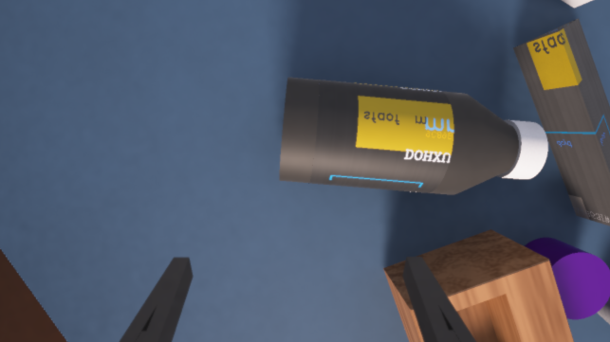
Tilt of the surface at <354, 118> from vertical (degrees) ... 73 deg
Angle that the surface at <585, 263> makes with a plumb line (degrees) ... 90 deg
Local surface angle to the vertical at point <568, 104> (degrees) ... 0 deg
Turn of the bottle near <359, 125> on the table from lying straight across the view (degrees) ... 5 deg
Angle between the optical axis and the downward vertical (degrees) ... 7 deg
